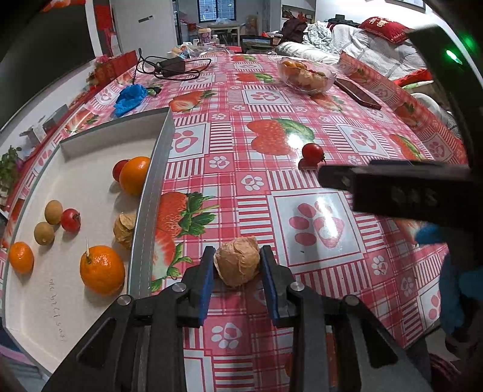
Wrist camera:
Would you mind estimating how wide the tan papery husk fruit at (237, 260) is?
Maybe 2.7 cm.
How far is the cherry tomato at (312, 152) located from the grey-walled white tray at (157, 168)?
I'd say 14.6 cm.
